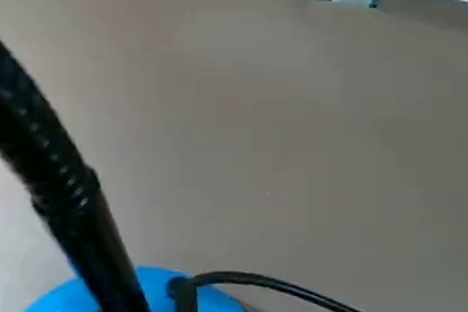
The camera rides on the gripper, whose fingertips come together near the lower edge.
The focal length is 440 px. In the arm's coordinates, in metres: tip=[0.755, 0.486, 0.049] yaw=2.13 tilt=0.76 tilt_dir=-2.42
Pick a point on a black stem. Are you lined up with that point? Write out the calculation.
Black stem: at (18, 153)
Going straight down, the gripper lands at: (153, 306)
Offset right in the image: about 0.004 m
Offset up in the image: about -0.011 m (measured parallel to the ground, though from here the point appears above the landing spot)
Image right, in the arm's axes = (cos(yaw), sin(yaw)) = (cos(2.13), sin(2.13)) = (-0.531, 0.848)
Image up, in the arm's axes = (-sin(yaw), cos(yaw)) = (-0.848, -0.531)
Move = offset right * image right + offset up * image up = 0.004 * (-0.531, 0.848) + (-0.011) * (-0.848, -0.531) = (0.007, 0.009) m
New position = tip + move = (0.755, 0.486) + (0.007, 0.009) = (0.762, 0.495) m
Distance to move = sqrt(0.007^2 + 0.009^2) = 0.011 m
Lined up (within 0.02 m)? 0.011 < 0.02, so yes
